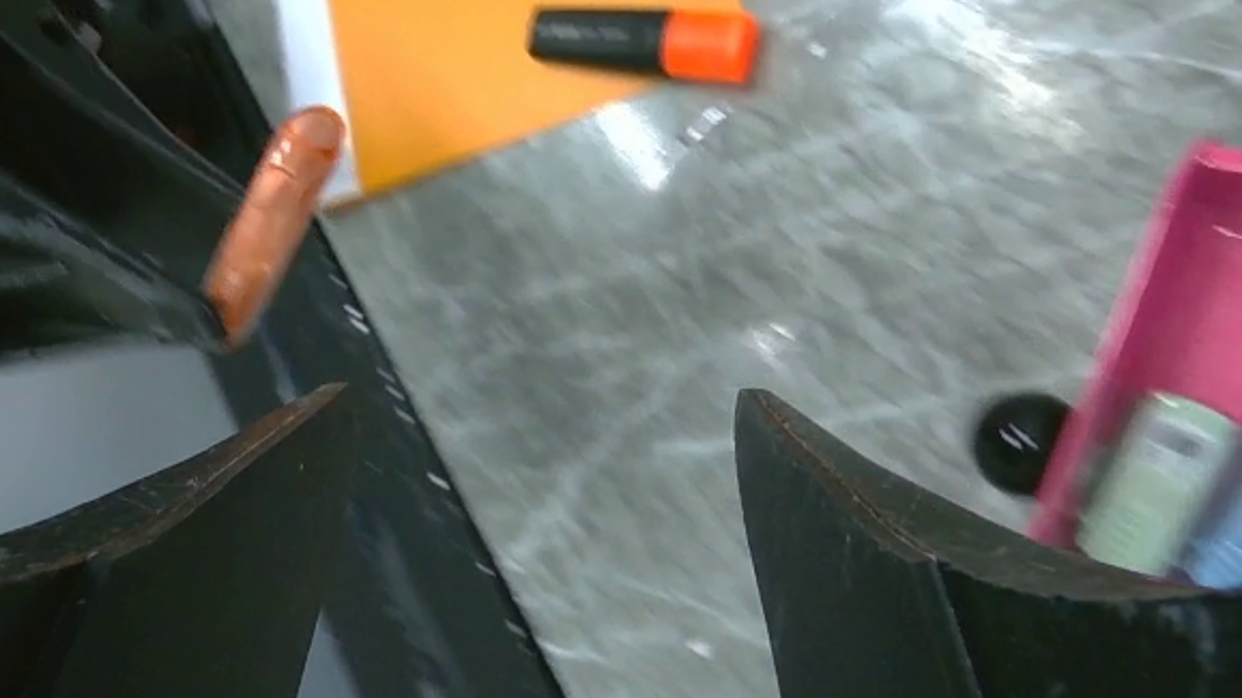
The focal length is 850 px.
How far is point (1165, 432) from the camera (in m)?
0.216
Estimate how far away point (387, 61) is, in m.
0.441
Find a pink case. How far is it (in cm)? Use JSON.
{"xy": [1172, 338], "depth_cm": 22.4}
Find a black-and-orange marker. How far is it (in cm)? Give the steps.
Pixel: (680, 46)
Opposite edges: (642, 72), (645, 12)
Size in pixels = sqrt((645 - 642)**2 + (72 - 12)**2) = 60 px
True size ~ 2.5 cm
Distance = focal length * true size / size in pixels = 850 * 2.5 / 60 = 35.4 cm
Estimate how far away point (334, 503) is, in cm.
13.7
